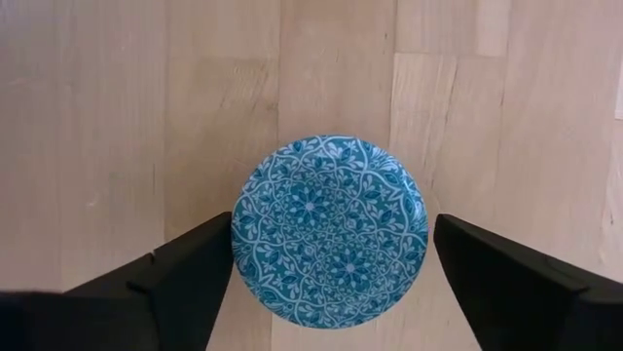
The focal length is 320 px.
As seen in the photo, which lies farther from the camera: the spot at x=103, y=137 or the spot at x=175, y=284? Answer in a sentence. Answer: That would be the spot at x=103, y=137.
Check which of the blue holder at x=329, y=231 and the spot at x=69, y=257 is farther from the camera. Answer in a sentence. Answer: The spot at x=69, y=257 is further.
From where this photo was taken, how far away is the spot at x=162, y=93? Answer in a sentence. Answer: The spot at x=162, y=93 sits about 5.2in away.
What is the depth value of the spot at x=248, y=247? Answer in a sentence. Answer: The depth is 3.8in.
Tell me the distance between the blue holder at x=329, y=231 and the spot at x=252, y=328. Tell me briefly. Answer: Approximately 2.9in.
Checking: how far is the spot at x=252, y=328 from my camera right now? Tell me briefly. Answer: Roughly 5.5in.
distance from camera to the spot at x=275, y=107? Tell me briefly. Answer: 5.2in or so.
